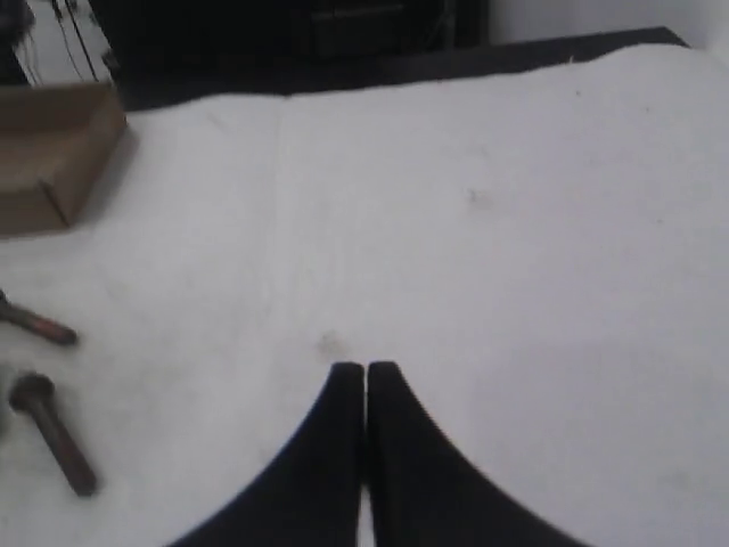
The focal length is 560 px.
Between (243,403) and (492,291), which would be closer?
(243,403)

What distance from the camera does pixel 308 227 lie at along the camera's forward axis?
0.373 meters

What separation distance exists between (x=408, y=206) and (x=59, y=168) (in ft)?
0.793

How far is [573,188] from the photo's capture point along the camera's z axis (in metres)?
0.374

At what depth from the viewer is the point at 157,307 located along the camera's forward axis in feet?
1.091

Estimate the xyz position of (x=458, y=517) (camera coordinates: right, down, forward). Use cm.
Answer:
(1.1, 3.1, 6.5)

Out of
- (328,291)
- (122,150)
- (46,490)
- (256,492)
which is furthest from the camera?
(122,150)

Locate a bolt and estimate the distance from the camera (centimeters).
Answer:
(50, 434), 26.8 centimeters

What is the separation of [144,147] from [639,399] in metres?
0.406

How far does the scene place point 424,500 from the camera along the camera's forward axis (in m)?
0.069

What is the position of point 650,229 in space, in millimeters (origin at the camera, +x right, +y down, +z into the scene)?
(170, -11, 337)

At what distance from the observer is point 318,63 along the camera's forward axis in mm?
565

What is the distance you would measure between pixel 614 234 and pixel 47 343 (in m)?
0.337

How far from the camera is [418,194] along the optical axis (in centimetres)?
38.7

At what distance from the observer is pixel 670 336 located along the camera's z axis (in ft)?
0.911

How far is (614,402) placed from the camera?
10.04 inches

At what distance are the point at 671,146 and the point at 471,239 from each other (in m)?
0.172

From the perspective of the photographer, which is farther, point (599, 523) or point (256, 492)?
point (599, 523)
